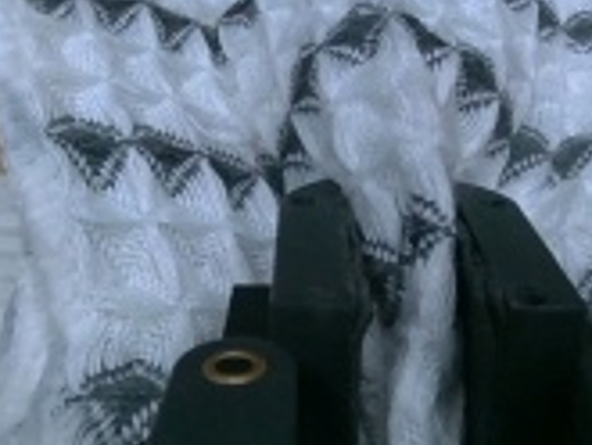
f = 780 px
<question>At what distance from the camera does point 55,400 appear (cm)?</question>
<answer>Approx. 8.9 cm.</answer>
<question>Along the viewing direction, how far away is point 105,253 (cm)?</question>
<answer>Approx. 9.5 cm.</answer>
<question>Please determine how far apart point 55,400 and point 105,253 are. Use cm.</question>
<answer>Approx. 1.8 cm.</answer>
